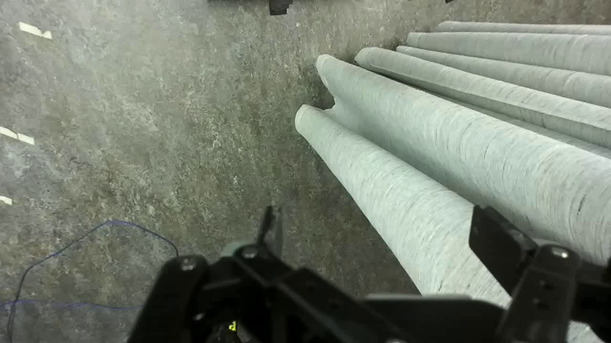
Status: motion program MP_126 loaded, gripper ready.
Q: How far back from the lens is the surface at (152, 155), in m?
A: 1.373
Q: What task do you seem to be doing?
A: You seem to be reaching toward the pale folded material, perhaps to grasp or move it, though the exact goal isn't clear.
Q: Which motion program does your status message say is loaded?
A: MP_126
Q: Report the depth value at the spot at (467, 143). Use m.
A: 0.453
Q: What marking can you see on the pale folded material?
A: Fine, streaky grey lines
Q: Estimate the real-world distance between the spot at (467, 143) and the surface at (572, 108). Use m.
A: 0.167
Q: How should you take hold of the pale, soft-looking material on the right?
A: Gently pinch a fold or edge
